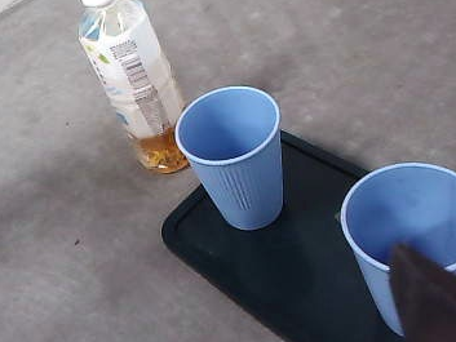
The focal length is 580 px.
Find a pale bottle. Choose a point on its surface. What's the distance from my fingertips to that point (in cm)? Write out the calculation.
Where the fingertips would meet: at (193, 265), depth ≈ 12.3 cm
Pale bottle: at (129, 76), depth ≈ 48.6 cm
Ahead = object depth - fingertip depth = 48.6 - 12.3 = 36.3 cm
Right of the fingertips ≈ -5.0 cm
Down from the fingertips ≈ -7.1 cm
Distance = √(ahead² + right² + down²) = √(36.3² + (-5.0)² + (-7.1)²) = 37.3 cm
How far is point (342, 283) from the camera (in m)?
0.444
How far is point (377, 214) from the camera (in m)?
0.396
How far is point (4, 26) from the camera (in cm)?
87.7
